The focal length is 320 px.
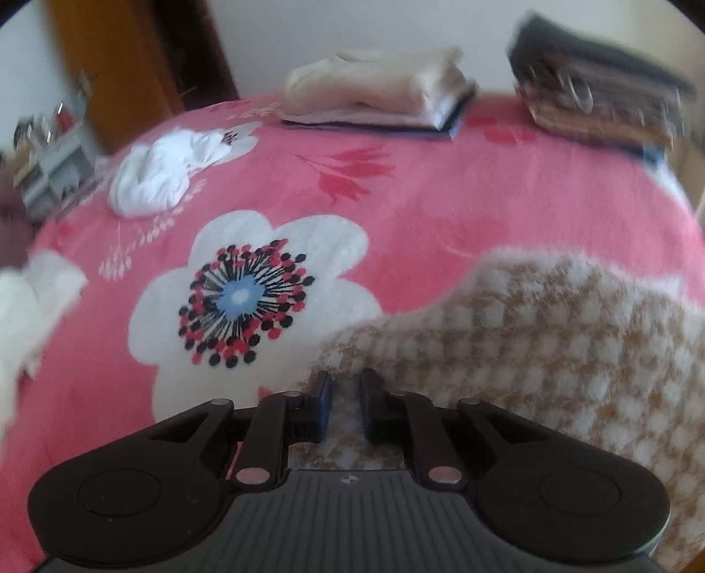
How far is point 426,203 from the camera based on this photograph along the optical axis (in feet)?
0.964

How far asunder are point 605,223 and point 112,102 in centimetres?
229.5

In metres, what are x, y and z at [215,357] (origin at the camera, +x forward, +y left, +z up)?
(0.228, 0.100, -0.041)

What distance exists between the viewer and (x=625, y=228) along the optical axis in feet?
0.718

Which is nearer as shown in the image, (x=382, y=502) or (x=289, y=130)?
(x=382, y=502)

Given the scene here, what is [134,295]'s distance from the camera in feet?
0.948

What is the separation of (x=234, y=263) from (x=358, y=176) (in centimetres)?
16.8

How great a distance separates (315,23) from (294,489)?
1.637 m

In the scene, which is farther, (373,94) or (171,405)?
(373,94)

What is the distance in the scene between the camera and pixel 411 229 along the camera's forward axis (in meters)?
0.274

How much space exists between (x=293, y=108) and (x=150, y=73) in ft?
7.026

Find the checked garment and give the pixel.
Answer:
[529,353]

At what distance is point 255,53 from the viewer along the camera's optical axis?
1.300 meters

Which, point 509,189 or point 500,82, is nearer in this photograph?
point 509,189

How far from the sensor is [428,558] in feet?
0.121

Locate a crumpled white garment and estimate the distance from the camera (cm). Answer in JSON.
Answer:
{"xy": [163, 176], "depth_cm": 39.1}

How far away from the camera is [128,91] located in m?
1.409

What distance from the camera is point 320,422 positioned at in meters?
0.091

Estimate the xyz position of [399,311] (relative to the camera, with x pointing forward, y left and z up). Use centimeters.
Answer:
(22.0, -3.4, -0.7)
